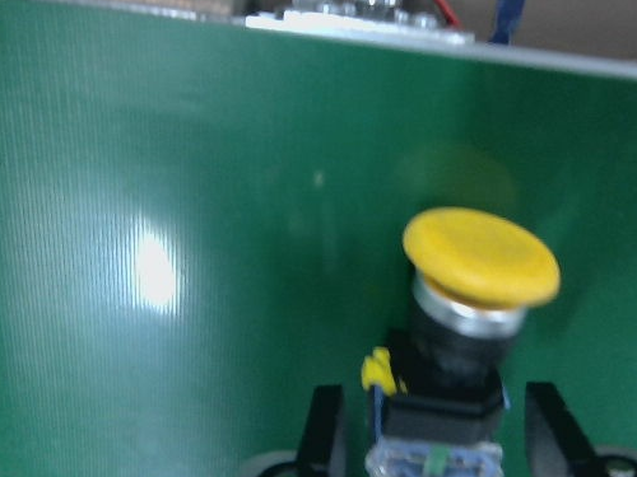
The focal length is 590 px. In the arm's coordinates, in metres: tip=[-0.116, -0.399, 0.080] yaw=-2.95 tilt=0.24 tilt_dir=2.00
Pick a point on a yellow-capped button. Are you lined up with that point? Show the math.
Yellow-capped button: pixel (466, 294)
Spot straight below the gripper: (432, 417)
Offset right in the picture: about 0.008 m
Offset up in the picture: about 0.039 m
Picture right, in the arm's axes = (cos(yaw), sin(yaw)) = (cos(-2.95), sin(-2.95)) = (-0.982, -0.190)
Picture up, in the arm's axes = (-sin(yaw), cos(yaw)) = (0.190, -0.982)
Move = offset right * picture right + offset up * picture up = 0.008 * (-0.982, -0.190) + 0.039 * (0.190, -0.982) = (0.000, -0.040) m
Goal = tip + move = (-0.116, -0.399) + (0.000, -0.040) = (-0.116, -0.439) m
Distance to move = sqrt(0.000^2 + (-0.040)^2) = 0.040 m
Lined up (within 0.02 m)? 0.040 >= 0.02, so no
